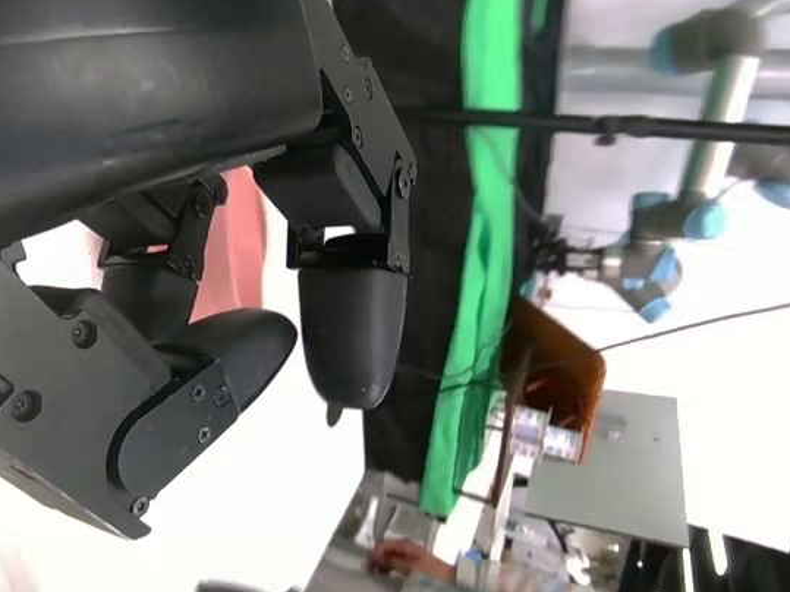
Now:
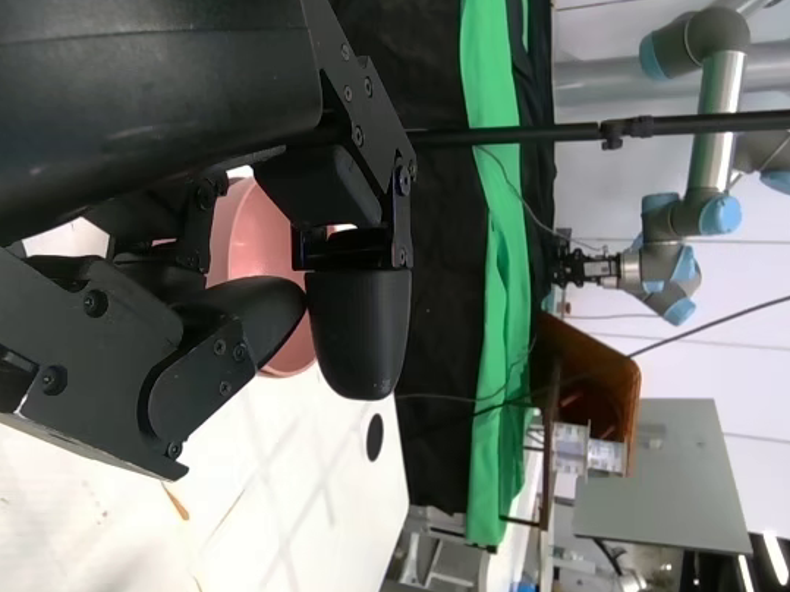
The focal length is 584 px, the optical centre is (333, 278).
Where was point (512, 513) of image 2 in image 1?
[465, 488]
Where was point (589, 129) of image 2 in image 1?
[587, 123]
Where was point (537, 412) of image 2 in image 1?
[503, 394]
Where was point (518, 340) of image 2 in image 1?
[491, 323]
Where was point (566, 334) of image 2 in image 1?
[541, 322]
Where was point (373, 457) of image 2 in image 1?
[334, 422]
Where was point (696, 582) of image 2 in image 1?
[640, 564]
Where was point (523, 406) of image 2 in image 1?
[490, 387]
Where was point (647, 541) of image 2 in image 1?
[592, 526]
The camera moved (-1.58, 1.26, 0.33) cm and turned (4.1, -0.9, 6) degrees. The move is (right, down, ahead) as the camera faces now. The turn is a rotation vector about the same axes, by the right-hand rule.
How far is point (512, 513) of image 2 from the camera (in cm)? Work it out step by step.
Match in image 1: (465, 488)
Lens distortion: small
Corrected for the turn = (465, 488) rotated by (-4.1, 0.9, -6) degrees = (503, 521)
Disparity in x = 503 - 512 = -9 px, too small to triangulate
Estimated depth ~ 107.8 cm
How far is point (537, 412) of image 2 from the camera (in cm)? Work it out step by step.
Match in image 1: (503, 394)
Lens distortion: small
Corrected for the turn = (503, 394) rotated by (-4.1, 0.9, -6) degrees = (529, 419)
Disparity in x = 529 - 537 = -8 px, too small to triangulate
Estimated depth ~ 117.3 cm
